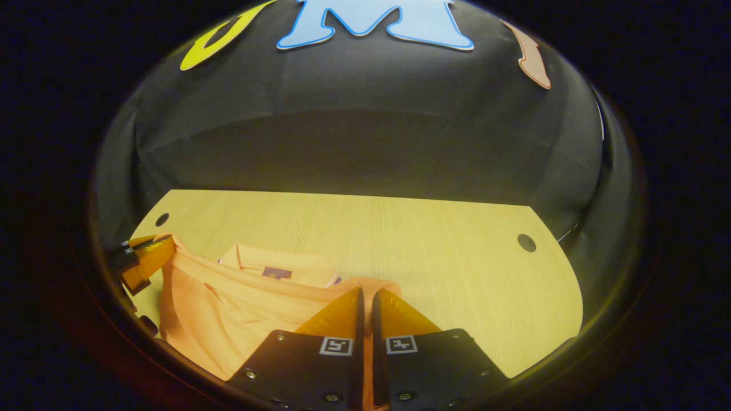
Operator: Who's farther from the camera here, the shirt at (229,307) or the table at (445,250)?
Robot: table
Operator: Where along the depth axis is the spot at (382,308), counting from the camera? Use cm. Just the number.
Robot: 10.7
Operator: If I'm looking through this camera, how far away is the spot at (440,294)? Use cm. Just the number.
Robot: 19.3
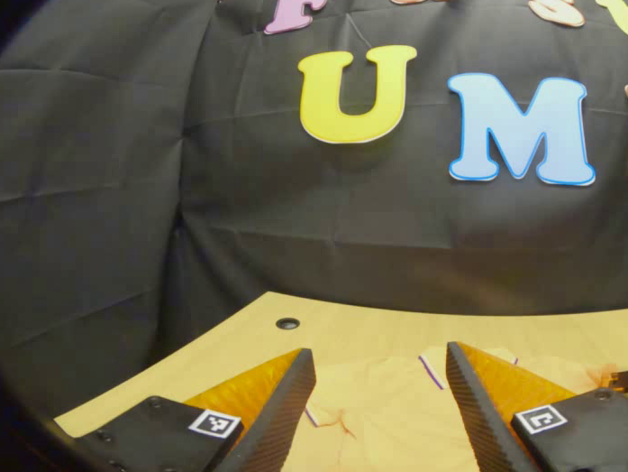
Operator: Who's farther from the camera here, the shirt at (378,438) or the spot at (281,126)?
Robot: spot at (281,126)
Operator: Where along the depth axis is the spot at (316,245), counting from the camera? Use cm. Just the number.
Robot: 81.5
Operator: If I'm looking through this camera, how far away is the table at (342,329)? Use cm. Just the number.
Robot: 64.7
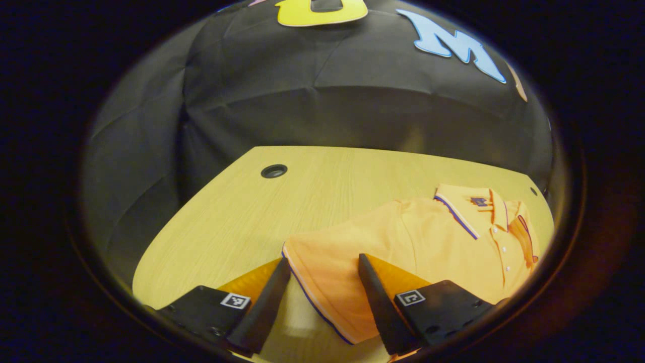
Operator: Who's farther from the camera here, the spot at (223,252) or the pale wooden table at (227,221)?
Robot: pale wooden table at (227,221)
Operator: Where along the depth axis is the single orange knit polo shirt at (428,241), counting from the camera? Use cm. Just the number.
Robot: 15.2
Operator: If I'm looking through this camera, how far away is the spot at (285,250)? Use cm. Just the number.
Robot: 15.3
